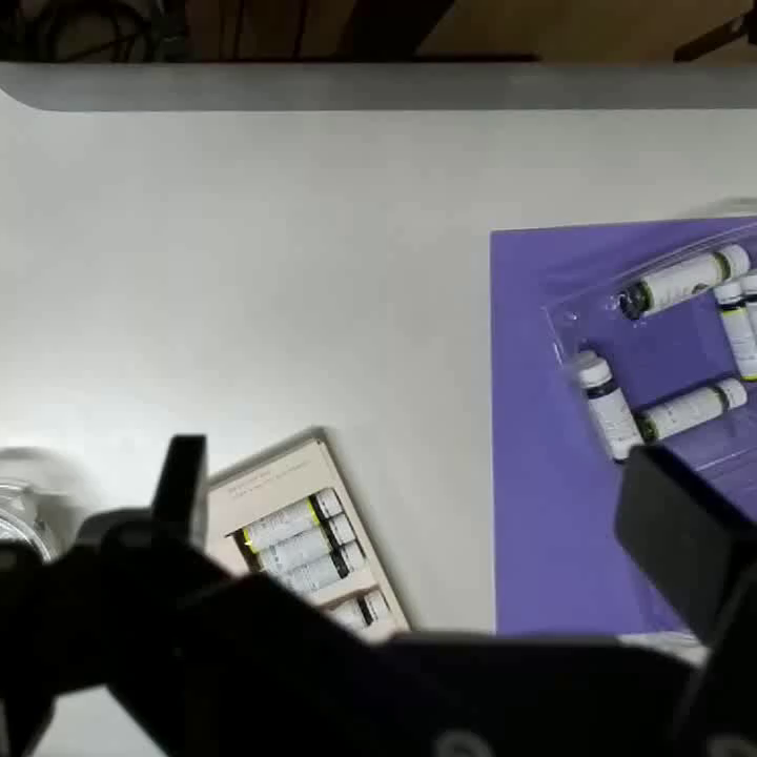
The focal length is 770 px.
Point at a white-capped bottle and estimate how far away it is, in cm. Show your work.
Location: (734, 316)
Edges: (724, 282), (754, 380)
Apparent size = √((754 − 724)² + (380 − 282)²) = 102 px
True size ≈ 7.9 cm
Distance = focal length × true size ÷ apparent size = 770 × 7.9 ÷ 102 = 59.6 cm
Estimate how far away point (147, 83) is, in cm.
55.0
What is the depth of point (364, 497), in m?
0.60
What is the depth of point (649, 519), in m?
0.15
